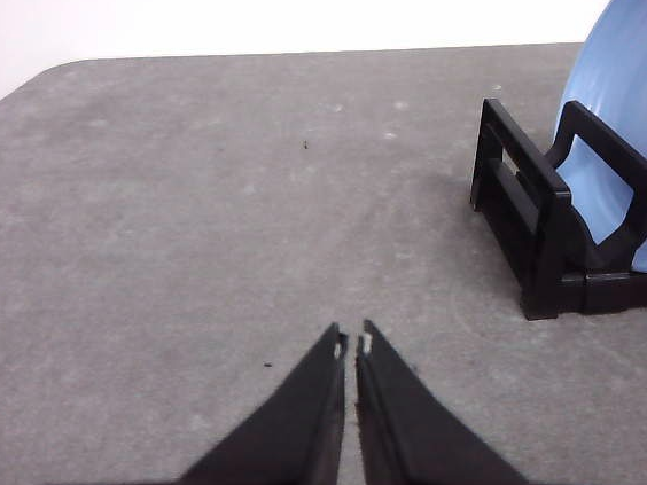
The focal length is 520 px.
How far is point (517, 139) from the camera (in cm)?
28.8
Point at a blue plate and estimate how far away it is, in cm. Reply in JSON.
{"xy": [638, 70], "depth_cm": 34.2}
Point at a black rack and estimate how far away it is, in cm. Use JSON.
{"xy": [569, 273], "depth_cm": 27.8}
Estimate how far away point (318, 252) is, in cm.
33.3
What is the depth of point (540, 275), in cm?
26.8
